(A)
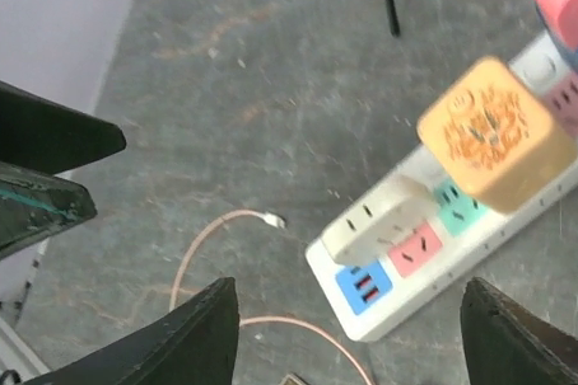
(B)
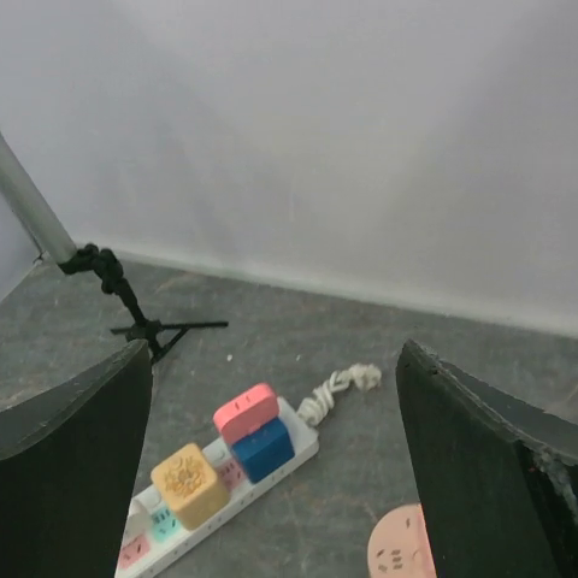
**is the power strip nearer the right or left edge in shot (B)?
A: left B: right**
A

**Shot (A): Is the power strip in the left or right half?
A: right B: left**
A

